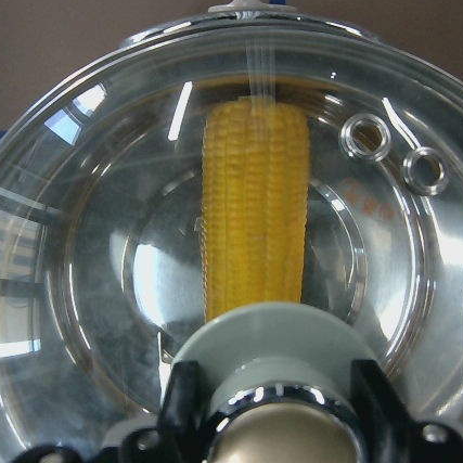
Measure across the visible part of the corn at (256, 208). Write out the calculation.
True size ≈ 4.7 cm
Opposite edges: (203, 207), (306, 209)
Apparent size = sqrt((306 - 203)^2 + (209 - 207)^2) = 103 px
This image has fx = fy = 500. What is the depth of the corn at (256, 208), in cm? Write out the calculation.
Depth = focal length * true size / apparent size = 500 * 4.7 / 103 = 22.8 cm
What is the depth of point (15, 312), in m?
0.20
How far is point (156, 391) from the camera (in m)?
0.29
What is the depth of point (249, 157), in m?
0.21
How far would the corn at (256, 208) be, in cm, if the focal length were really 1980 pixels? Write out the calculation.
Depth = focal length * true size / apparent size = 1980 * 4.7 / 103 = 90.3 cm
